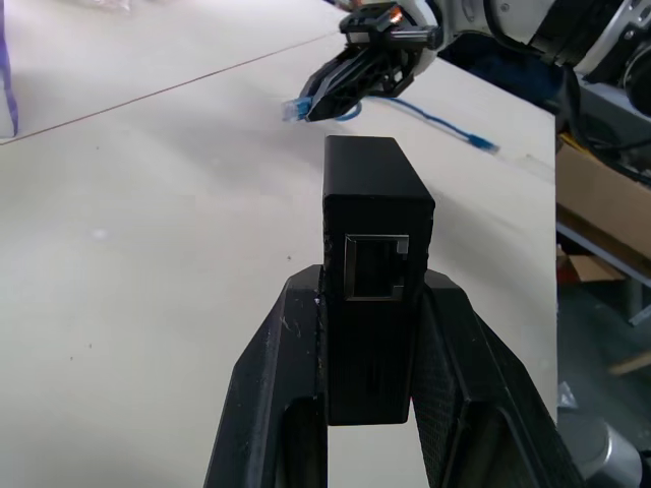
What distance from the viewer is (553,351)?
0.903ft

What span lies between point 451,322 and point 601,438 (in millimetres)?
414

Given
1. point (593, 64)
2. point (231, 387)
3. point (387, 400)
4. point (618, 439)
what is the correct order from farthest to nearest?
1. point (618, 439)
2. point (593, 64)
3. point (387, 400)
4. point (231, 387)

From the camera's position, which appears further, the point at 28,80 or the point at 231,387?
the point at 28,80

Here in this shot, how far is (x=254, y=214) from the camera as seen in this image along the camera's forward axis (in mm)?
265

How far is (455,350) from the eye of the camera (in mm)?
65

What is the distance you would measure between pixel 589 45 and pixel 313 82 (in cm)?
18.2

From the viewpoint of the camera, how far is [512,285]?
1.017 feet

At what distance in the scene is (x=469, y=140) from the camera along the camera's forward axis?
1.551ft

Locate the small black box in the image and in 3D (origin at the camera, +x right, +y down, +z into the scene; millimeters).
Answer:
[373,306], at (9, 12, 78)

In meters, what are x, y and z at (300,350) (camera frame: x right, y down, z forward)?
(-0.004, 0.017, 0.065)

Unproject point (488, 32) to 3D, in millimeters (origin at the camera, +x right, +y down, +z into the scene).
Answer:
(116, -152, 282)

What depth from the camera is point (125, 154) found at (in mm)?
266

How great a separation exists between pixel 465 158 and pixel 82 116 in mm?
359

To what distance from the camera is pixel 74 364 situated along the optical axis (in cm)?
16.6

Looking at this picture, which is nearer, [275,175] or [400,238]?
[400,238]

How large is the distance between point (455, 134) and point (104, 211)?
38.6 cm

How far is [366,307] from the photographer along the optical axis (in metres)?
0.078
